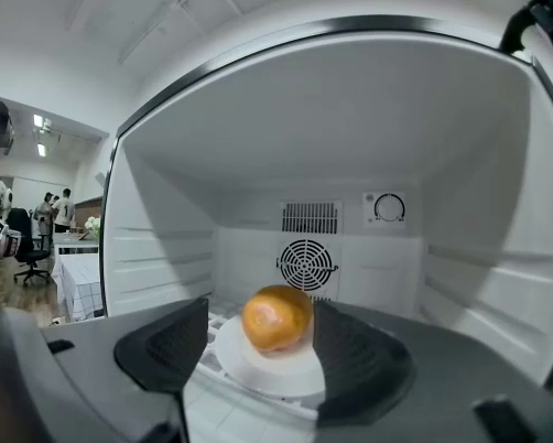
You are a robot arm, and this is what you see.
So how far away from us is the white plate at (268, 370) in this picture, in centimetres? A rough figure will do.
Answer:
It's about 13 centimetres away.
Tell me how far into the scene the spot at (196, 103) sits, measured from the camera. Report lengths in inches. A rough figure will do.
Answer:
The depth is 4 inches.
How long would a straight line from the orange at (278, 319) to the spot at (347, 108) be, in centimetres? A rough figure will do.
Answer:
Somewhere around 19 centimetres.
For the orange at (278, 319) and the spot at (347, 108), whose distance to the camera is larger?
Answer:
The orange at (278, 319) is the more distant one.
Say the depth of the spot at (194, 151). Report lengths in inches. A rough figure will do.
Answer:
The depth is 7 inches.
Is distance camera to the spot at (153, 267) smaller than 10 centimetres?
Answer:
No.
